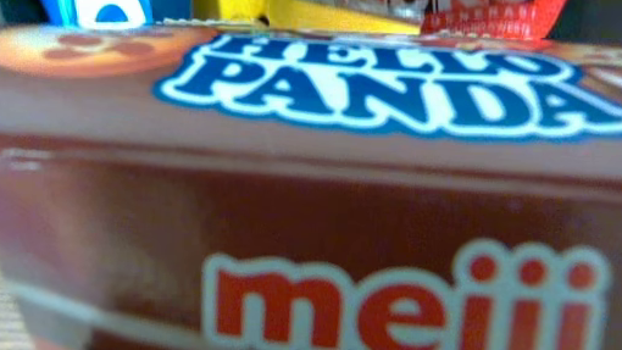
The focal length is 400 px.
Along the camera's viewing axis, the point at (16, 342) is 23.3 cm out.
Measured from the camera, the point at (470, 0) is 14.7 cm away.
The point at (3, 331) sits 23.0 cm from the camera.
